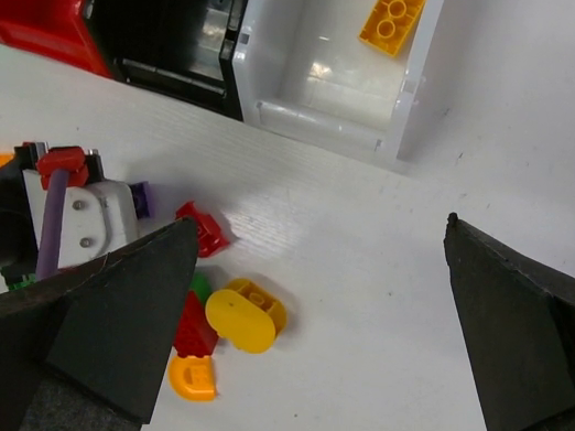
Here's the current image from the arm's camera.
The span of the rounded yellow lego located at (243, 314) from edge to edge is 0.06 m.
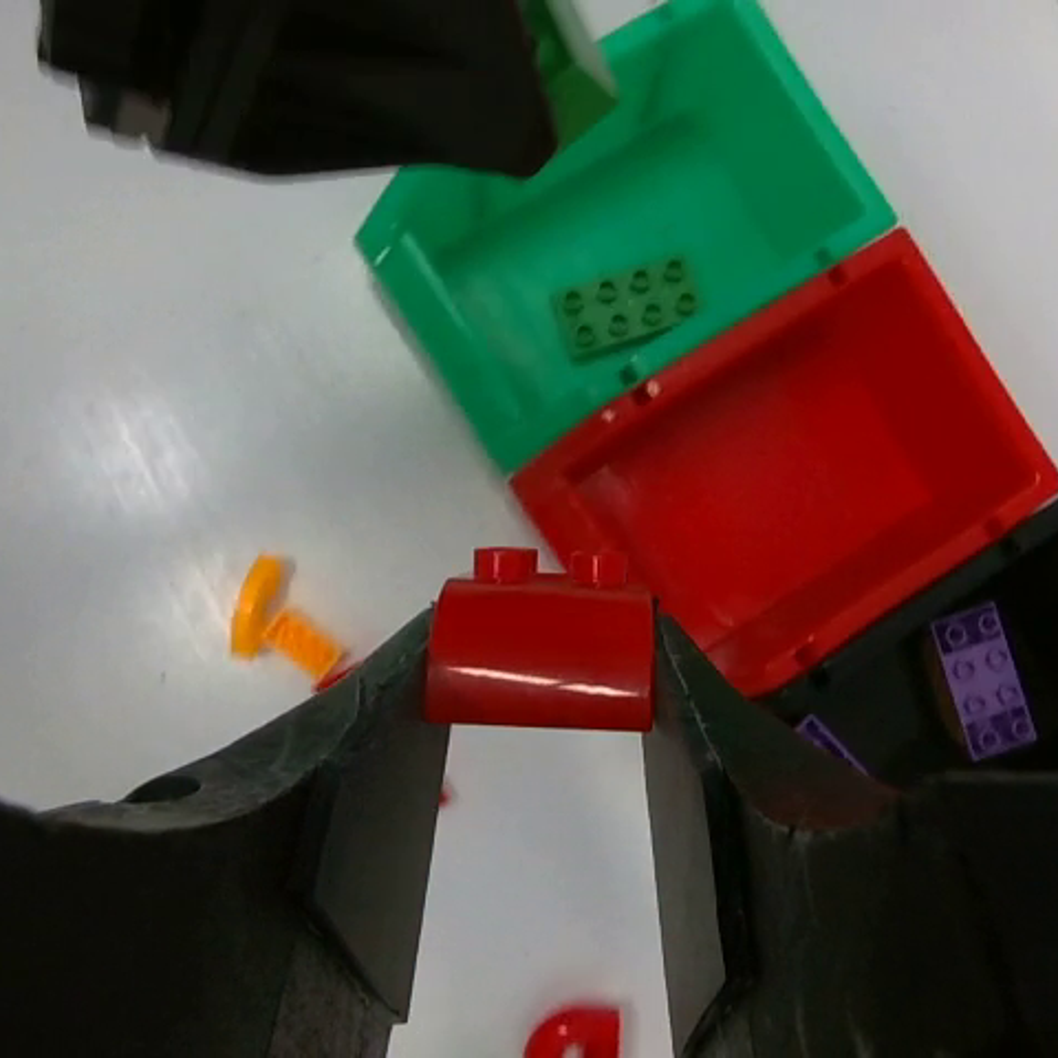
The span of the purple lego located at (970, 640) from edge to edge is 0.03 m.
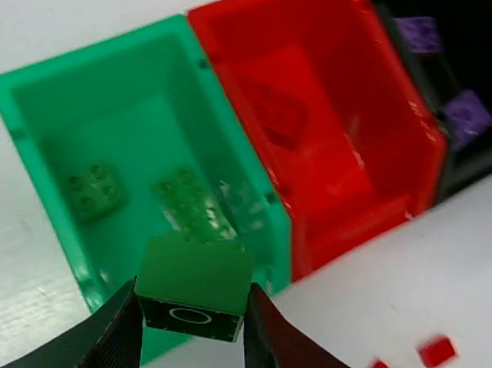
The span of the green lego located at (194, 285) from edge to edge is 0.03 m.
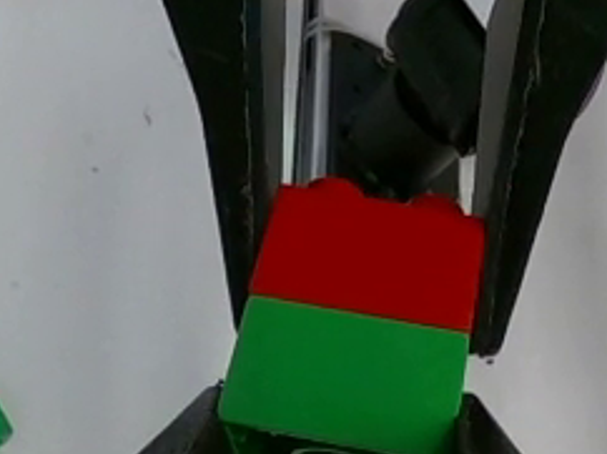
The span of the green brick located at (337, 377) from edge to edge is 0.02 m.
